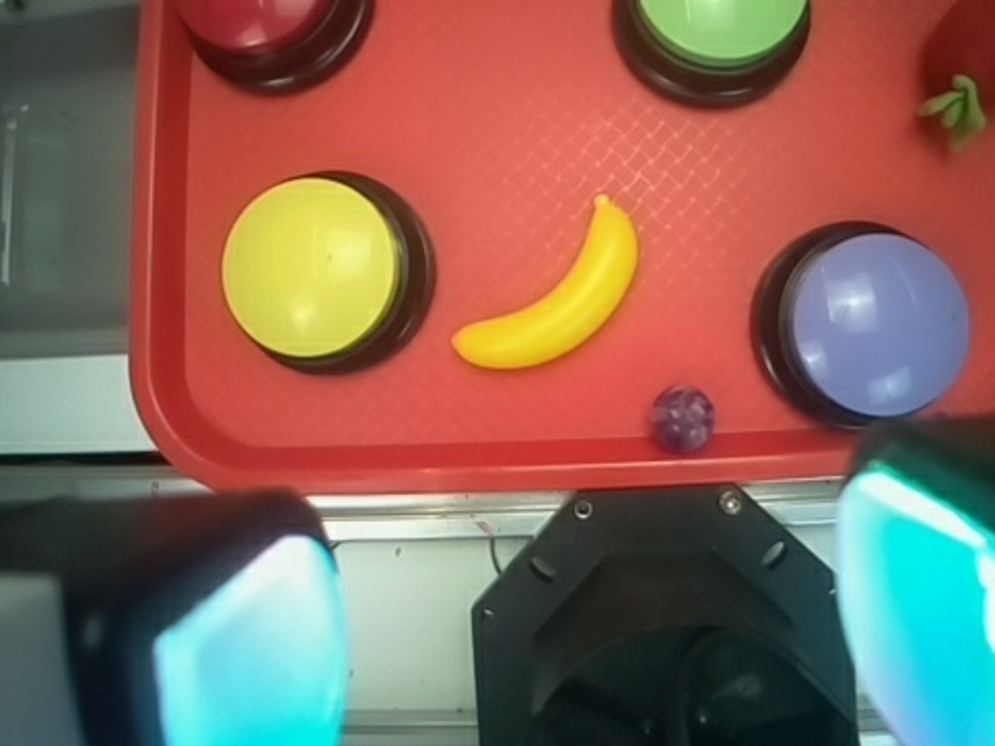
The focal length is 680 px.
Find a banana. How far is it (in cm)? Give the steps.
Location: (555, 303)
Edge pixels: (489, 368), (633, 230)
Size in pixels = sqrt((633 - 489)^2 + (368 - 230)^2) = 199 px
True size ≈ 8.3 cm
Distance from the camera = focal length * true size / size in pixels = 680 * 8.3 / 199 = 28.4 cm
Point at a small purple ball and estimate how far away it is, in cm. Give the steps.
Location: (684, 415)
Edge pixels: (681, 386), (681, 454)
Size in pixels = 454 - 386 = 68 px
True size ≈ 2.8 cm
Distance from the camera = focal length * true size / size in pixels = 680 * 2.8 / 68 = 28.0 cm
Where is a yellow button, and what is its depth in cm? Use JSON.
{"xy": [312, 270], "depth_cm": 25.8}
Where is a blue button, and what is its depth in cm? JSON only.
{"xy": [870, 324], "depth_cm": 25.7}
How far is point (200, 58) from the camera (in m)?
0.301
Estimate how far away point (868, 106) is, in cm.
30.2
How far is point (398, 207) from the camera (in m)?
0.286
